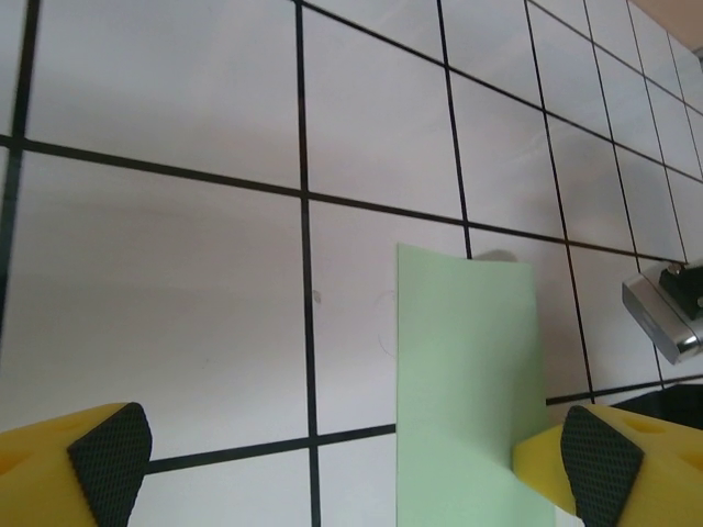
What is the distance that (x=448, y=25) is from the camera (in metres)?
0.273

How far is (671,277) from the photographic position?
0.205 meters

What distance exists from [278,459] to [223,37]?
0.558 feet

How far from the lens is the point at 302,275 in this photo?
178mm

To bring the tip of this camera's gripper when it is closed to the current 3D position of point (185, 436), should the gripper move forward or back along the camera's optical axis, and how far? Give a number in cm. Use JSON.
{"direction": "forward", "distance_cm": 4.8}

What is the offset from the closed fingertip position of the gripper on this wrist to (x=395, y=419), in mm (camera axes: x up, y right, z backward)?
(-32, 19, -94)

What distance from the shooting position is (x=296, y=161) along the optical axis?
18.8cm

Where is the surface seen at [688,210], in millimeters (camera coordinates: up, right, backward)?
(57, 343, -435)

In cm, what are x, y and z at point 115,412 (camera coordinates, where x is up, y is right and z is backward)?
(-2.9, -4.6, -8.4)

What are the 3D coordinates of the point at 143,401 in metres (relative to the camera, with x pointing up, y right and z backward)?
(-0.043, -0.065, -0.137)

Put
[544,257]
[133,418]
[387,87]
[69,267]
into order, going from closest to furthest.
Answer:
[133,418] < [69,267] < [387,87] < [544,257]

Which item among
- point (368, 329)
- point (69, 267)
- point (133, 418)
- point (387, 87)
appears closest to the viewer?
point (133, 418)

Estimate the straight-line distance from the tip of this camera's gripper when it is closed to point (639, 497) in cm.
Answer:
5.2

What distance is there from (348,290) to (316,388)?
0.043m

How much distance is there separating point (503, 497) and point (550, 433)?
0.047m

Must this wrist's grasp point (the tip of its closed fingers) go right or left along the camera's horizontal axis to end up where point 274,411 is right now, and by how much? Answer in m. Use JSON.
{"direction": "left", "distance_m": 0.029}

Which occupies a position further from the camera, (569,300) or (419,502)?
(569,300)

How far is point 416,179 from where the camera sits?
0.227 m

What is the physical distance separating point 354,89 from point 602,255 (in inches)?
8.90

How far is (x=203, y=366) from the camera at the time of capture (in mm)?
149

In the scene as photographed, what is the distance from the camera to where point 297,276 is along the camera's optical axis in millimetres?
177

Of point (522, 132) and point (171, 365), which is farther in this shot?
point (522, 132)

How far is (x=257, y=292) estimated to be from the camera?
0.543 ft

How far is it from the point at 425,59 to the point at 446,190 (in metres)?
0.081

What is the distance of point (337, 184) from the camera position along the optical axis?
19.8cm

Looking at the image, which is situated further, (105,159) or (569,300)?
(569,300)

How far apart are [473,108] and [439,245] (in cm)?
10.2
